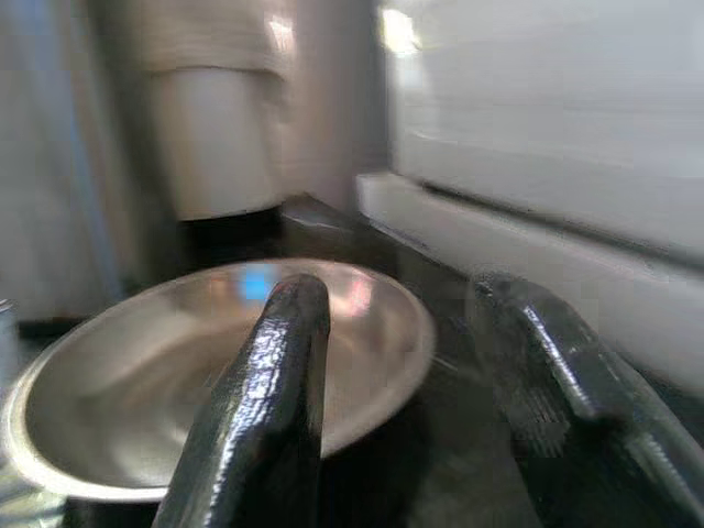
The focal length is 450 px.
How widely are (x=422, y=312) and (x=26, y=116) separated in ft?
0.83

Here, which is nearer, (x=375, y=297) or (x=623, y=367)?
(x=623, y=367)

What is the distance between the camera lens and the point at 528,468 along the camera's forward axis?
7.4cm

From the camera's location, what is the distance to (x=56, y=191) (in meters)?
0.27

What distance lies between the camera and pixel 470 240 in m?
0.40

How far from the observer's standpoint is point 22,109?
0.826 feet

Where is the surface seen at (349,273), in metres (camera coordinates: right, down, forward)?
(-0.001, 0.009, 0.259)

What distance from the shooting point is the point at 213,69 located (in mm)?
408

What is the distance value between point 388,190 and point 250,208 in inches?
6.46

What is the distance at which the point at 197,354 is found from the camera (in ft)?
0.85

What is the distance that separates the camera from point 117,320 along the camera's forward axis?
0.821ft

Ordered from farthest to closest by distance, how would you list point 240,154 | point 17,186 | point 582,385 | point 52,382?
point 240,154, point 17,186, point 52,382, point 582,385

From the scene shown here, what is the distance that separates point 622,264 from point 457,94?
0.21m

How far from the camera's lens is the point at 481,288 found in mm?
92

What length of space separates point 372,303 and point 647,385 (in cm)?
18.2

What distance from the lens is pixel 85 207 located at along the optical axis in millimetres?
277

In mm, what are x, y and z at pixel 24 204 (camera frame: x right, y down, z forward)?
(-204, -34, 270)

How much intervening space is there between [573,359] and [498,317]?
0.063 ft

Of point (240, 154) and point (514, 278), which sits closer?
point (514, 278)

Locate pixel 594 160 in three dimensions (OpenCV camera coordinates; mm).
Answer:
(159, -64, 282)

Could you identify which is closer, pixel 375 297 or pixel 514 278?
pixel 514 278

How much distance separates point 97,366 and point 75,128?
0.473 feet

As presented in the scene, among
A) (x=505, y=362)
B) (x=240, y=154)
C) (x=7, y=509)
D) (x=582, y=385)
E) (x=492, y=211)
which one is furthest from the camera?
(x=240, y=154)
